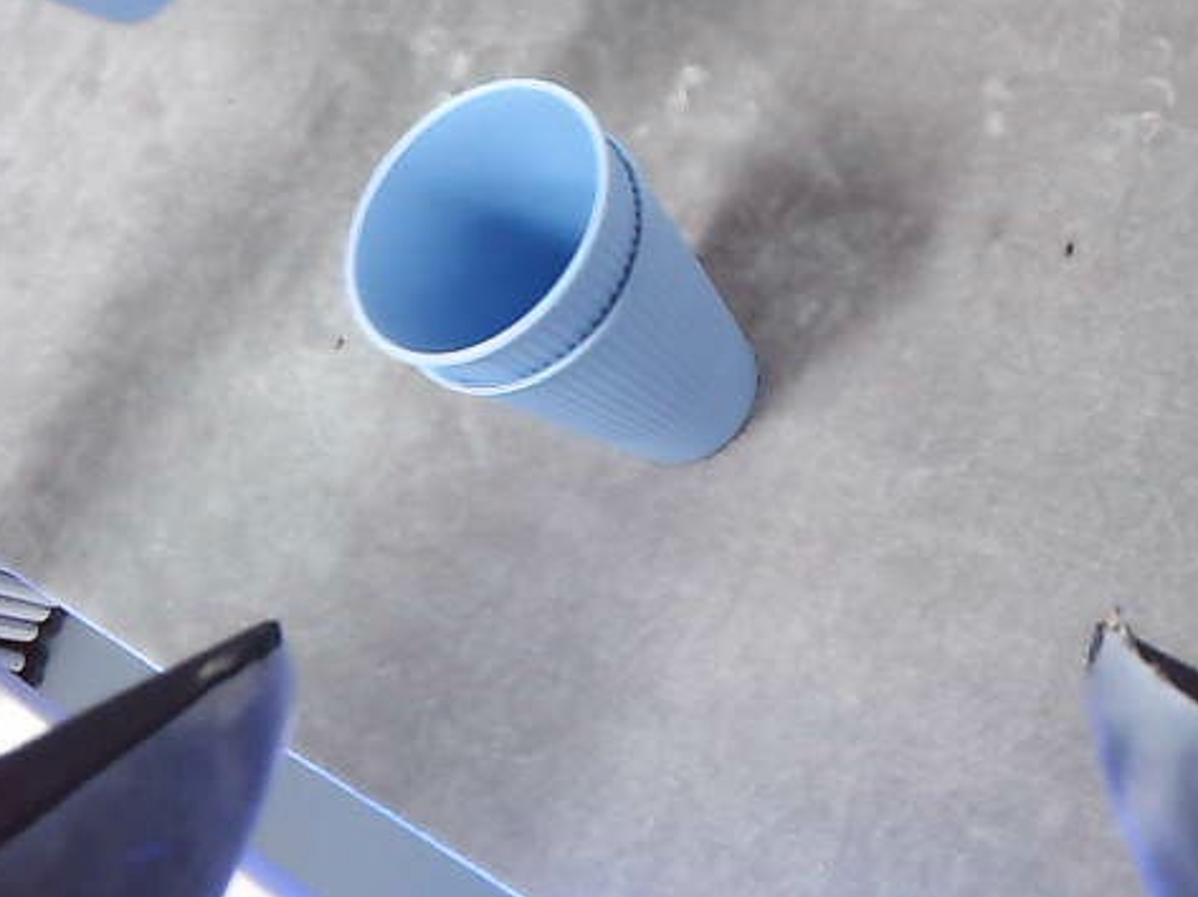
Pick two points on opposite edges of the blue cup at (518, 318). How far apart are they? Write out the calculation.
Real size: about 7.4 cm
Edges: (430, 377), (668, 219)
Size in the image = sqrt((668 - 430)^2 + (377 - 219)^2) = 286 px
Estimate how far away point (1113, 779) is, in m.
0.109
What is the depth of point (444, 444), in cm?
44.9
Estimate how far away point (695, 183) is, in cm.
43.5
